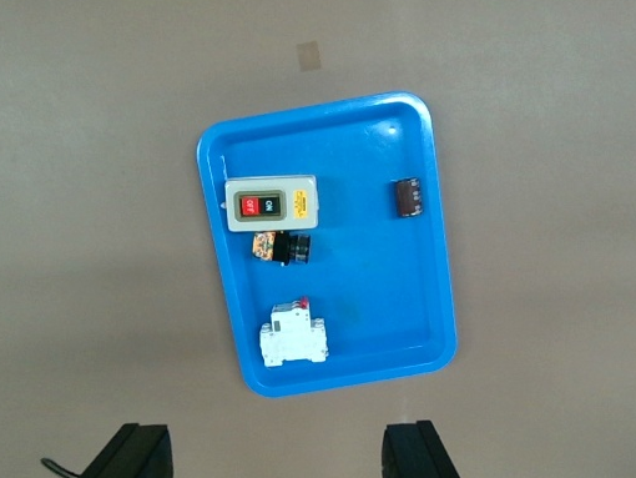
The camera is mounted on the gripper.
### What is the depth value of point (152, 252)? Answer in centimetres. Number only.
58.7

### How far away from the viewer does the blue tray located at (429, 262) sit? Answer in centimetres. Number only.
58.3

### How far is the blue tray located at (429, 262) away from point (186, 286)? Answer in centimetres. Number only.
29.9

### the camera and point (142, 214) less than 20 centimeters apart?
Nope.

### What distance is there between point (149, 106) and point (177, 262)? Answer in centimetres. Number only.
18.5

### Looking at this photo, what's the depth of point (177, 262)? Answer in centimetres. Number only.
58.9

